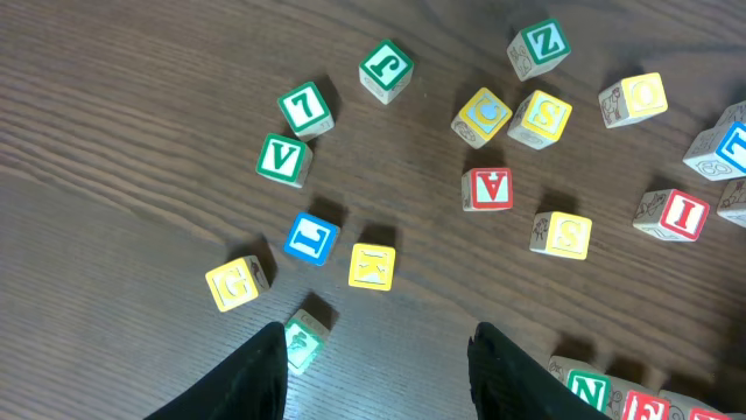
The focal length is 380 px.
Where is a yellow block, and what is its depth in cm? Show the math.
Location: (371, 266)
Opposite edges: (369, 289), (375, 245)
Apparent size = √((375 - 369)² + (289 - 245)²) = 44 px
Real size ≈ 3.1 cm
Depth = focal length · real size / apparent size = 380 · 3.1 / 44 = 26.8 cm
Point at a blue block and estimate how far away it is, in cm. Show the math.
Location: (311, 238)
Opposite edges: (290, 230), (331, 247)
Apparent size = √((331 - 290)² + (247 - 230)²) = 44 px
Real size ≈ 3.1 cm
Depth = focal length · real size / apparent size = 380 · 3.1 / 44 = 26.8 cm
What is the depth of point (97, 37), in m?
0.306
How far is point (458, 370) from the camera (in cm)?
29.2
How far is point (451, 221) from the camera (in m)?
0.299
